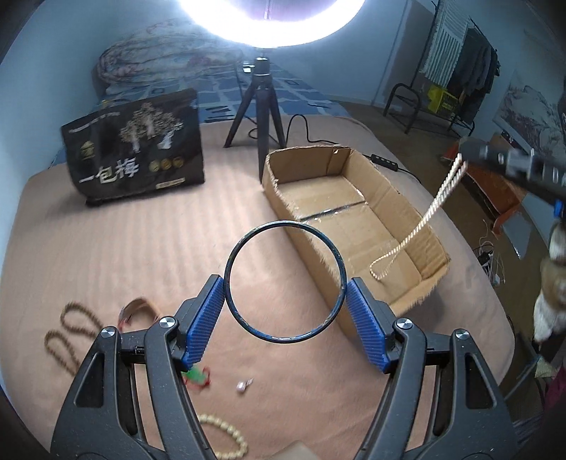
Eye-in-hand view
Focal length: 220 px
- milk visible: No.
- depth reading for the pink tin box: Not in frame.
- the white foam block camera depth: Not visible.
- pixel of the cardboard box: 430,244
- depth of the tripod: 29.3 cm.
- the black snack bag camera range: 25.5 cm.
